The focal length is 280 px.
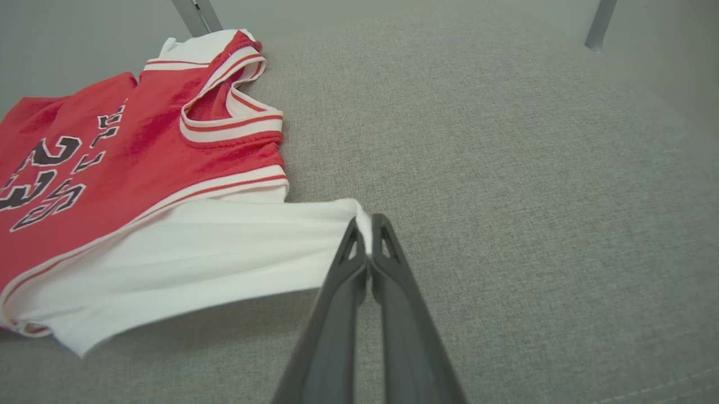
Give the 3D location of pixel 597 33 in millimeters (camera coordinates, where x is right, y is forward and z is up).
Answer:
(666, 741, 470)

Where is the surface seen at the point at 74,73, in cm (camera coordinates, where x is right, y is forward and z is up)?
(-70.8, 65.0, 31.9)

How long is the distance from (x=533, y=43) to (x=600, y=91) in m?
0.095

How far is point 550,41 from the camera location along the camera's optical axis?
0.268 m

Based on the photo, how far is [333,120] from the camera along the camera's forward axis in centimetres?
22.3

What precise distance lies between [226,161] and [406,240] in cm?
14.0

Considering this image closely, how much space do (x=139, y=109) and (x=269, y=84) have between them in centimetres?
11.9

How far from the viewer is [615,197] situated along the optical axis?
0.149 meters

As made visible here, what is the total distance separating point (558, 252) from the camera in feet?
0.453

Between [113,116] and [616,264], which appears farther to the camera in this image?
[113,116]

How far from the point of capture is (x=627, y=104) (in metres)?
0.194

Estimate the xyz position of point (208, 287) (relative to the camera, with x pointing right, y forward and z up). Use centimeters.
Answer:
(-7.5, 13.7, -4.3)

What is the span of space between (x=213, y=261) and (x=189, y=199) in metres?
0.053

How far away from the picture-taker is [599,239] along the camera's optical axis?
0.452ft

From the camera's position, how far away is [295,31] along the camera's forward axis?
66.4 cm

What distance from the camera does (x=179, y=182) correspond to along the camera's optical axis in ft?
0.620

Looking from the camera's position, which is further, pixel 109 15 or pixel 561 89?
pixel 109 15

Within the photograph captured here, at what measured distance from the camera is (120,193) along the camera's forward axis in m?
0.195

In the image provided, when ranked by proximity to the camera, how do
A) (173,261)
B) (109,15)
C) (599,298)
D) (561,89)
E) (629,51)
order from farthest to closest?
(629,51)
(109,15)
(561,89)
(173,261)
(599,298)

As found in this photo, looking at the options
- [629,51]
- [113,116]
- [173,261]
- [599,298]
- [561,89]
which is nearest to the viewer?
[599,298]

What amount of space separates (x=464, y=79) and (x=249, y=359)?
0.254m

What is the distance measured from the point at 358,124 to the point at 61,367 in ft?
0.784
